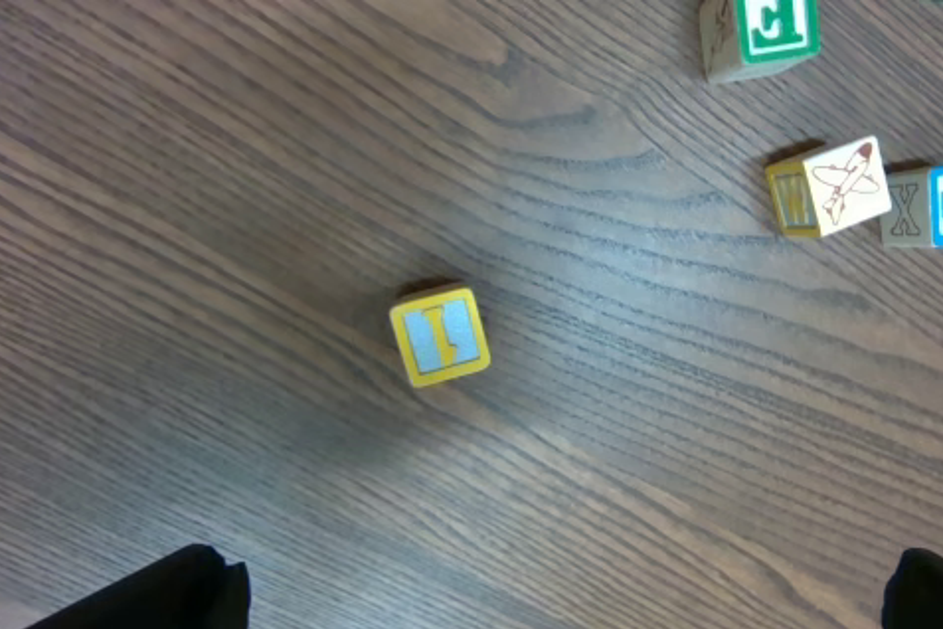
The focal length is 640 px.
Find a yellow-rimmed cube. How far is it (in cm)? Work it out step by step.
Position in the image: (435, 323)
Opposite edges: (427, 291), (453, 378)
Apparent size = sqrt((453 - 427)^2 + (378 - 291)^2) = 91 px
Real size ≈ 3.2 cm
Depth = focal length * real size / apparent size = 640 * 3.2 / 91 = 22.5 cm
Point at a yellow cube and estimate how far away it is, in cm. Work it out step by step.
Position in the image: (827, 184)
Opposite edges: (819, 150), (840, 230)
Apparent size = sqrt((840 - 819)^2 + (230 - 150)^2) = 83 px
Real size ≈ 3.1 cm
Depth = focal length * real size / apparent size = 640 * 3.1 / 83 = 23.9 cm
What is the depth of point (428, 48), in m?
0.236
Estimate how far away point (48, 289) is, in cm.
23.3
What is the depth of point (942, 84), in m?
0.269
